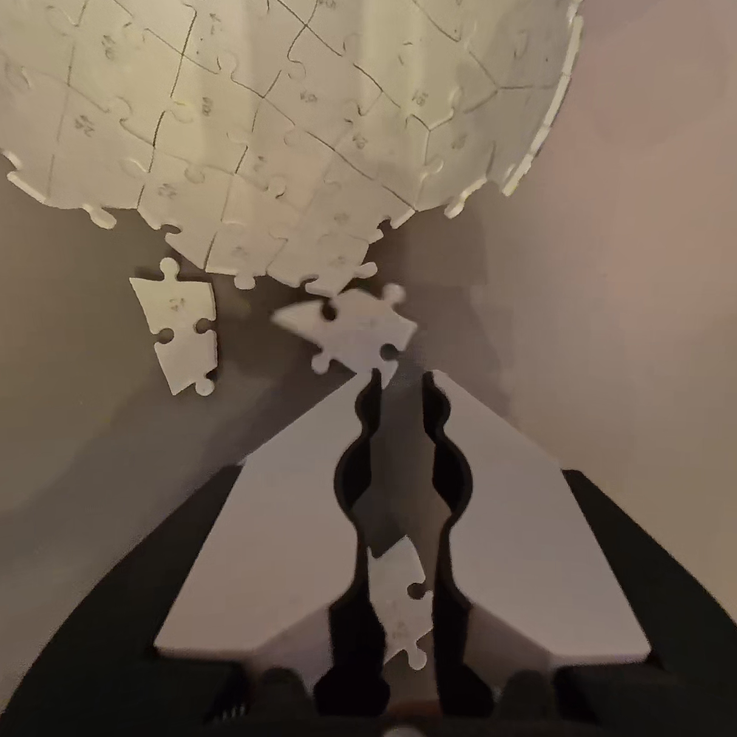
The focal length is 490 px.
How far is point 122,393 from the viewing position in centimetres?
16.5

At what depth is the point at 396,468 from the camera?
15.2 centimetres

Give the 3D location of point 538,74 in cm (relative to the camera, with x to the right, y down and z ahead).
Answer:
(3.8, -6.3, 11.3)

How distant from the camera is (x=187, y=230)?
0.510 feet

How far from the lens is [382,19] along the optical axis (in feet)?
0.512

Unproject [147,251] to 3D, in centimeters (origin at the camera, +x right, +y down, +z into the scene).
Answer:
(-7.2, -3.6, 17.4)

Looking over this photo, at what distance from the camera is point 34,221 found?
17.9 cm

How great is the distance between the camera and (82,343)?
0.170 metres

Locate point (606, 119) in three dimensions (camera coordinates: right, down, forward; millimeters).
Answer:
(79, -80, 167)

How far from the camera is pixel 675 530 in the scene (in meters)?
0.140

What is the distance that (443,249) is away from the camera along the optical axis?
0.164m

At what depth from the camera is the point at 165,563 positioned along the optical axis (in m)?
0.074

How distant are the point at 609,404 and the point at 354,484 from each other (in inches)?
3.69
